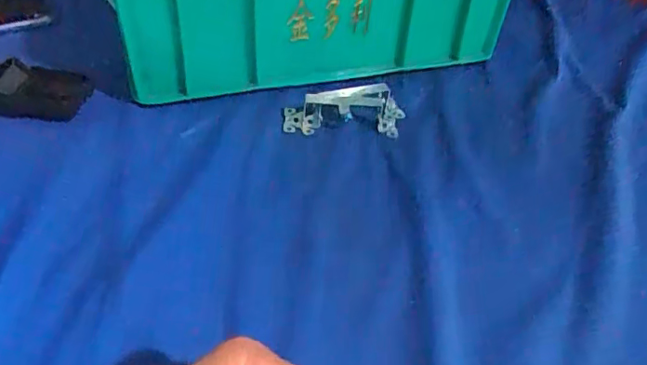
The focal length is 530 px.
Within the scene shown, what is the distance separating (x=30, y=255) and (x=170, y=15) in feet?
1.01

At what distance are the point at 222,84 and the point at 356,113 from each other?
0.749 ft

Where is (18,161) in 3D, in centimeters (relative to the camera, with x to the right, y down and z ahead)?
(-29.4, -2.0, 50.9)

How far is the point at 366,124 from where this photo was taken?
496mm

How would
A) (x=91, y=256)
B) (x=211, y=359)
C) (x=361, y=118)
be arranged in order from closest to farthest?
1. (x=211, y=359)
2. (x=361, y=118)
3. (x=91, y=256)

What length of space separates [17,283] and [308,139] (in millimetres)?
357

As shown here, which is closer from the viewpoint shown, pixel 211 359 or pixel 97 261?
pixel 211 359

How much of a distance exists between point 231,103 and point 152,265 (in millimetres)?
201

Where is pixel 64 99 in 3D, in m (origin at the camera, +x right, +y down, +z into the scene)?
(-0.233, -0.075, 0.475)

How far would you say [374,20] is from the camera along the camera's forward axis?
0.52 meters

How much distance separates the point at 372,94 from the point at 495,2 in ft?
0.59

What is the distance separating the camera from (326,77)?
554 millimetres

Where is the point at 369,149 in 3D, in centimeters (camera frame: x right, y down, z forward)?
(4.3, -3.1, 49.3)

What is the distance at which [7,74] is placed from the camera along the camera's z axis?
1.522ft

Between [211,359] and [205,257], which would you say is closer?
[211,359]

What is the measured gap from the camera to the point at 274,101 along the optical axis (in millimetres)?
515

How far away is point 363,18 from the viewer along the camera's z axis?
1.691 ft

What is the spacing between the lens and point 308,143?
50.0cm

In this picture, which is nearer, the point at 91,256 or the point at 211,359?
the point at 211,359

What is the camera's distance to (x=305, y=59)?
0.54 meters

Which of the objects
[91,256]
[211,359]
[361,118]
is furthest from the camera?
[91,256]

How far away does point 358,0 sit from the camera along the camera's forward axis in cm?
49.5

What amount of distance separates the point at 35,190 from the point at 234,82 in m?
0.25
